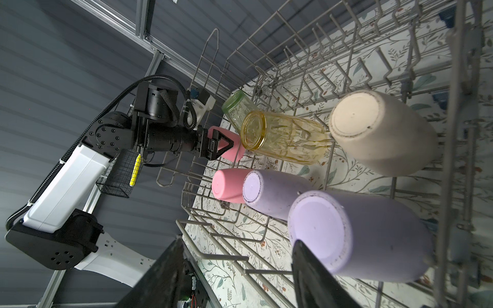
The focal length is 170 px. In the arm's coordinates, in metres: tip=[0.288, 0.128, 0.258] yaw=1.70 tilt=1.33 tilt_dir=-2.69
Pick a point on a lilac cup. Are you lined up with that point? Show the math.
Lilac cup: at (360, 234)
Going straight down, the gripper lands at: (392, 279)
Gap right in the picture ≈ 0.037 m (measured in the arm's xy plane; from this camera angle, the point appears left of the landing spot)
Gap up in the picture ≈ 0.012 m
Picture right, in the arm's axes = (cos(yaw), sin(yaw)) = (cos(1.70), sin(1.70)) = (-0.129, 0.992)
Picture up, in the arm's axes = (-sin(yaw), cos(yaw)) = (-0.992, -0.129)
Move = gap right × picture right + gap up × picture up = 0.037 × (-0.129, 0.992) + 0.012 × (-0.992, -0.129) = (-0.017, 0.035) m
New position = tip + move = (0.288, 0.128) + (-0.017, 0.035) = (0.271, 0.163) m
Length of the move = √((-0.017)² + 0.035²) = 0.039 m
Lined up (within 0.02 m)? 0.039 ≥ 0.02, so no
